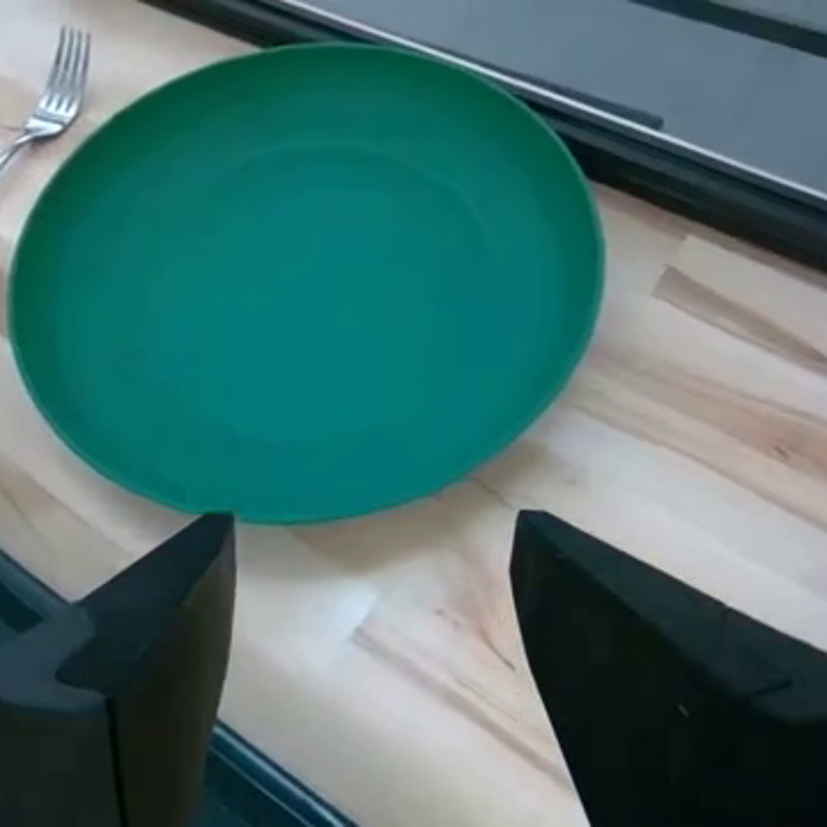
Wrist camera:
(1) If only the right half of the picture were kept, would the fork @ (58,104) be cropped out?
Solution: Yes.
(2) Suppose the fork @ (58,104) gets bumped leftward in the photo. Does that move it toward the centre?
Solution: No.
